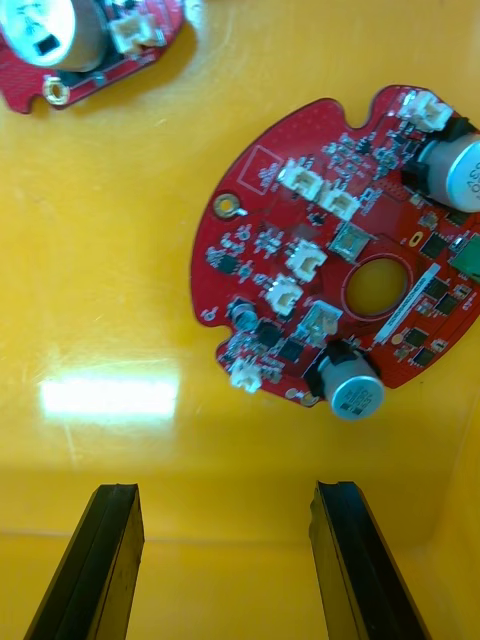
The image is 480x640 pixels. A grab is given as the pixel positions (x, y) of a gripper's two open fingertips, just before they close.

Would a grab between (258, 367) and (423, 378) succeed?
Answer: Yes

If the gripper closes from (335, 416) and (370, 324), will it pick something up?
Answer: Yes

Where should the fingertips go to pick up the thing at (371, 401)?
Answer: [[283, 372], [399, 379]]

